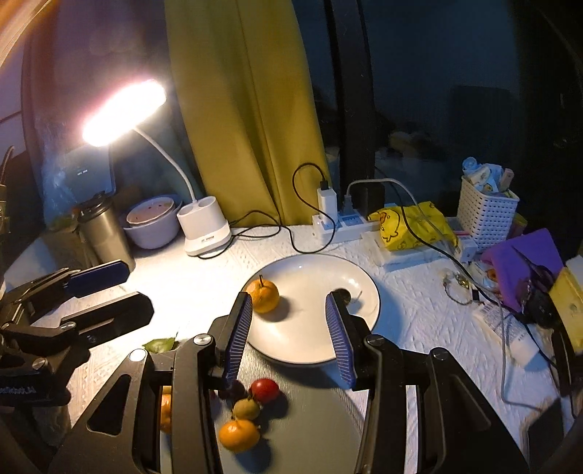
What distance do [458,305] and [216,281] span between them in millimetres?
376

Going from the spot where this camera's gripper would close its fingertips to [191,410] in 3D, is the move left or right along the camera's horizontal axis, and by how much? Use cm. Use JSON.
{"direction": "left", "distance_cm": 2.9}

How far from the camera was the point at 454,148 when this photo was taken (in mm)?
419

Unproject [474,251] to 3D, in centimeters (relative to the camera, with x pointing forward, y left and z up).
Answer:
(28.4, -31.7, -2.3)

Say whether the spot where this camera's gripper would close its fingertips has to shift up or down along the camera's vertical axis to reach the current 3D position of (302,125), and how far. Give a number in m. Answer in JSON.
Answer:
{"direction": "up", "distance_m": 0.221}

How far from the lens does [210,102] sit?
12.46 inches

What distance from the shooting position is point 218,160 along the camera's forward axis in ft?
1.317

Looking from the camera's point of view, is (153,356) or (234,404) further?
(234,404)

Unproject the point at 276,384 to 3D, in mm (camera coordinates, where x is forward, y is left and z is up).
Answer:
(188, 12, -144)

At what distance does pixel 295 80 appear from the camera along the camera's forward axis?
0.922 ft

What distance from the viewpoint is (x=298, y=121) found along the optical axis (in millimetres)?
331

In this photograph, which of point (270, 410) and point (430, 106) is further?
point (430, 106)

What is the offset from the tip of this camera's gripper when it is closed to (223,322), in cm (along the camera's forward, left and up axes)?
(-3.6, 3.0, -0.1)

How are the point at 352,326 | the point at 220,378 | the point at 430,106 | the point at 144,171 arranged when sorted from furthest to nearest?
the point at 144,171
the point at 430,106
the point at 352,326
the point at 220,378

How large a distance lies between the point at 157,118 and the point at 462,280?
0.585m

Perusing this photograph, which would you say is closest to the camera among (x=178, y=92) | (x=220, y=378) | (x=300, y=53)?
(x=220, y=378)

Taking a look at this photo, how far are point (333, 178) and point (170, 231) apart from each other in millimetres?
373

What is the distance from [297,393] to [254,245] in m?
0.293

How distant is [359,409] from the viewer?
0.545ft

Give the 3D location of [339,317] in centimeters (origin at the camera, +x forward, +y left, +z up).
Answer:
(9.6, -2.3, -3.6)

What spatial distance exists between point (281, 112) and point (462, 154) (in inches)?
18.75

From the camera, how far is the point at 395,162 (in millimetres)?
450

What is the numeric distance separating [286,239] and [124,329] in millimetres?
365

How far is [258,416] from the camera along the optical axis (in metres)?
0.169

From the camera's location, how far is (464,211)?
1.085ft

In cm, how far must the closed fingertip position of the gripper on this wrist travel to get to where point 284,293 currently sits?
18.4

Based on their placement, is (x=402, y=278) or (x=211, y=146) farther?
(x=211, y=146)
